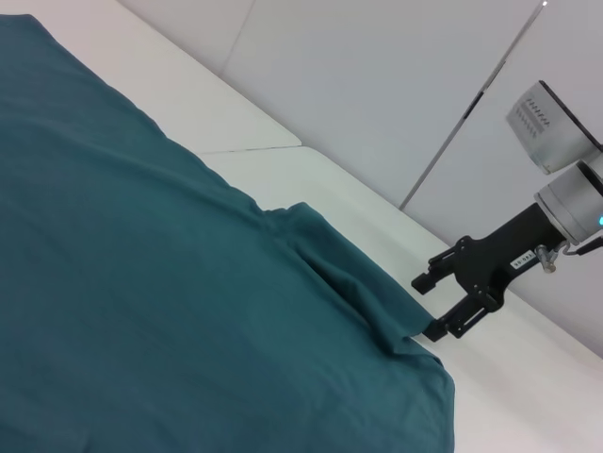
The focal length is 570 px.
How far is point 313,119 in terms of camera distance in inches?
35.82

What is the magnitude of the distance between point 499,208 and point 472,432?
1.328 feet

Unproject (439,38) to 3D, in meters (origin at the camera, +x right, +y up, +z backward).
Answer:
(0.195, 0.260, -0.785)

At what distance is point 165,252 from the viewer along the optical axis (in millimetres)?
448

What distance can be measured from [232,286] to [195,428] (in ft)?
0.495

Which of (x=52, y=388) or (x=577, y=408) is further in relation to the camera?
(x=577, y=408)

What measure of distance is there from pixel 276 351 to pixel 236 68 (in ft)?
2.180

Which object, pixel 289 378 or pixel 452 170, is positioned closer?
pixel 289 378

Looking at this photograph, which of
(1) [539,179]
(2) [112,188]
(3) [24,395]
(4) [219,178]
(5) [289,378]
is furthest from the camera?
(1) [539,179]

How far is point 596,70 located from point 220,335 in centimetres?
57.9

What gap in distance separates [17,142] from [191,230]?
0.157m

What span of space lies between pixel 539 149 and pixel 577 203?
5.1cm

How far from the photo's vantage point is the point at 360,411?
404mm

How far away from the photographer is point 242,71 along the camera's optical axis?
96.2 cm

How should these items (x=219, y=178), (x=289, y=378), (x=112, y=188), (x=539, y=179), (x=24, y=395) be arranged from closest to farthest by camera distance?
(x=24, y=395) < (x=289, y=378) < (x=112, y=188) < (x=219, y=178) < (x=539, y=179)

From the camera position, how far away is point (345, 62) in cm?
86.2

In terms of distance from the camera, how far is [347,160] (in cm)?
89.3

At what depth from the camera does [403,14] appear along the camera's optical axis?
31.61 inches

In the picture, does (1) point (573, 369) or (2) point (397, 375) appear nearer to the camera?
(2) point (397, 375)

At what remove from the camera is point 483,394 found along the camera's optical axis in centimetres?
51.9

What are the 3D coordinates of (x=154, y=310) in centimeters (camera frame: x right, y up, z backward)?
(-9.4, -5.4, -38.5)

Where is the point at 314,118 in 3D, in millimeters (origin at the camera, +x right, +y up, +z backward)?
(30, 176, -908)

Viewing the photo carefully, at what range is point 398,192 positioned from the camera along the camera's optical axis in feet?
2.822
